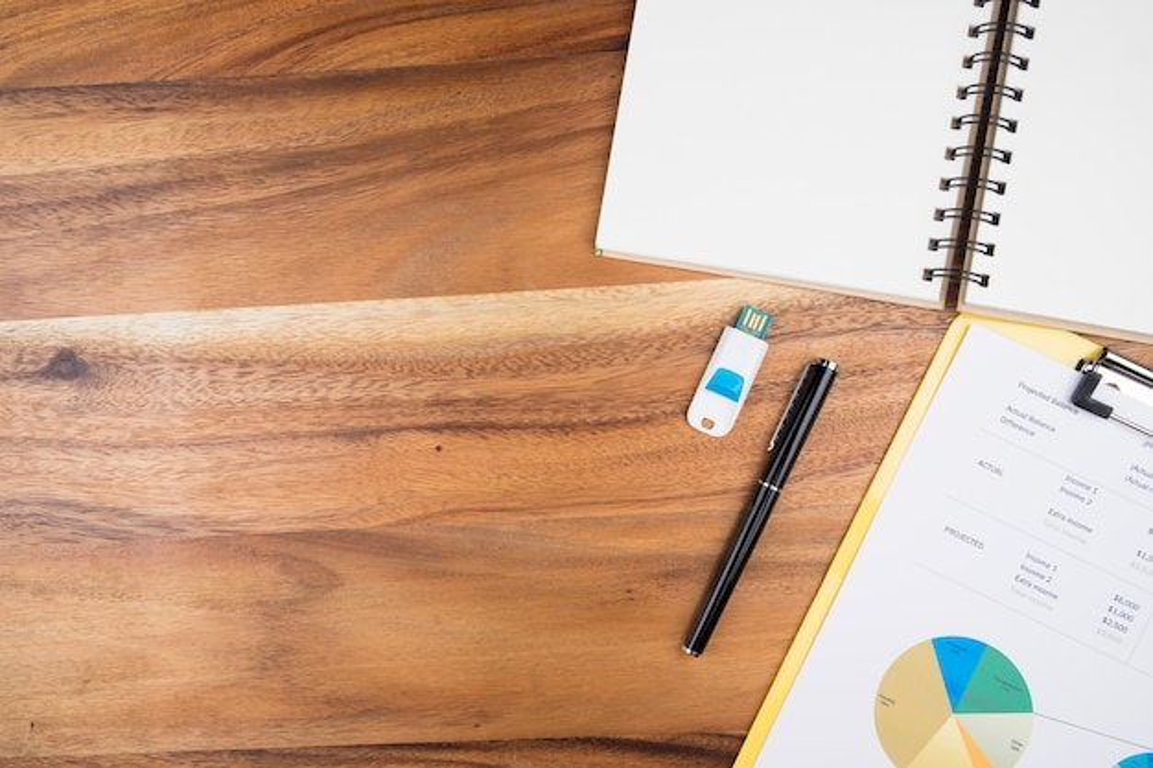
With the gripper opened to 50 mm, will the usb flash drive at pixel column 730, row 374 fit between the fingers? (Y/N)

Y.

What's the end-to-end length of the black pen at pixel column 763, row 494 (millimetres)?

133 mm.

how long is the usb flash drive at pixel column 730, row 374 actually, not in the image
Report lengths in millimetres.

56 mm.

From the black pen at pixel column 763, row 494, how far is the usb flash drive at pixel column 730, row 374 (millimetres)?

52 mm.

